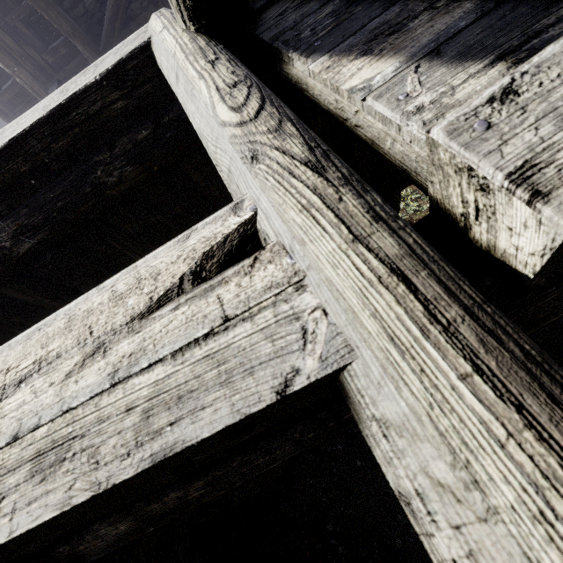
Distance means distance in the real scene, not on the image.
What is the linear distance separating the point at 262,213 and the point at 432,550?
0.80 m

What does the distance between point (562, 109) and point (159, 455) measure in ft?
3.76

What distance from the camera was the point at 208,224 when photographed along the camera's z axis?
0.90m

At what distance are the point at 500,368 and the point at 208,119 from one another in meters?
1.22

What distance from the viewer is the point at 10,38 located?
31.8ft

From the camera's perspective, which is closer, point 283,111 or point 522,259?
point 522,259

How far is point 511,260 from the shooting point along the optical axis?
2.27 ft

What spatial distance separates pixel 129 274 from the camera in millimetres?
936

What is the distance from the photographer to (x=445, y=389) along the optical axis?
0.46m

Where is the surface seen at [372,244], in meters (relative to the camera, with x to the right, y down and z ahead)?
(0.20, -0.08, 0.62)

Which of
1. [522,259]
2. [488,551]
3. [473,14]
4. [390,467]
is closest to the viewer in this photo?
[488,551]

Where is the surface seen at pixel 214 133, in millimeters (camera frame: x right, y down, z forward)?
(-261, -575, 1093)

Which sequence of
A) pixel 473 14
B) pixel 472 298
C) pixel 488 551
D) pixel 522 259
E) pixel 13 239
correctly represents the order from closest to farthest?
pixel 488 551 < pixel 472 298 < pixel 522 259 < pixel 473 14 < pixel 13 239

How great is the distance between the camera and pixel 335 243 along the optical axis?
0.65m

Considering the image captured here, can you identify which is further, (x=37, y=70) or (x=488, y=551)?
(x=37, y=70)

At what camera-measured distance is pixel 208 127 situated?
1142 millimetres

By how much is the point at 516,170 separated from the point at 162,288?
0.94m

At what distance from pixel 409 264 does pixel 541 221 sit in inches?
9.7

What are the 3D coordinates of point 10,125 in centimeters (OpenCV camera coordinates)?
(-212, -122, 220)

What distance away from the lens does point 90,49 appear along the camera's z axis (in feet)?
27.6

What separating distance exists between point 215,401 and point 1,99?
16.2m

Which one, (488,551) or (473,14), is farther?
(473,14)

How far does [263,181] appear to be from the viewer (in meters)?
0.83
